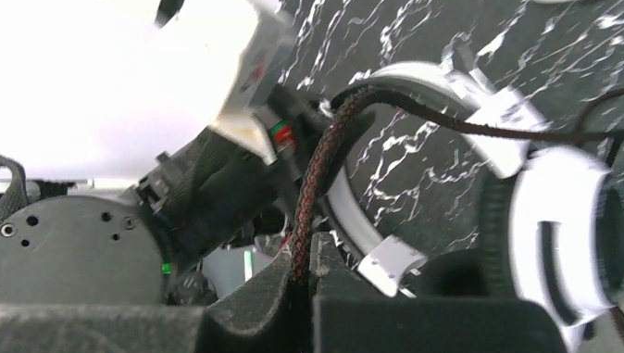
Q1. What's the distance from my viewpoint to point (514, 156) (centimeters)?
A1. 19.4 cm

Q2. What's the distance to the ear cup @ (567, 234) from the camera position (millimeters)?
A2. 182 mm

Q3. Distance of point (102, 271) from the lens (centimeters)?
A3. 13.6 cm

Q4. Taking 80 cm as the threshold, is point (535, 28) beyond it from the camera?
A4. No

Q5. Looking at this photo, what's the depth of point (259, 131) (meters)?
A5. 0.188 m

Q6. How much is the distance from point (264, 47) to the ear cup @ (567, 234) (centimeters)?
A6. 16.0 cm

